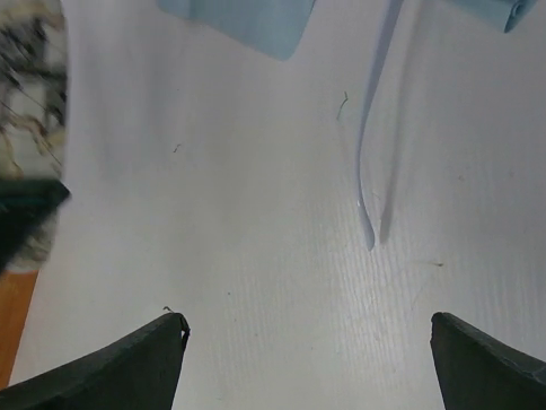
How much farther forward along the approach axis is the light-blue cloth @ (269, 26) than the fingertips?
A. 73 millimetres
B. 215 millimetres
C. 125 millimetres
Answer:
B
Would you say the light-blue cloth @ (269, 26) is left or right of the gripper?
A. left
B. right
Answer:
A
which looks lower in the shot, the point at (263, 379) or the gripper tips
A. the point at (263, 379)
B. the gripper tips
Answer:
A
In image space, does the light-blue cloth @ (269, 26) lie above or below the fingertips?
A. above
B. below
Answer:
A
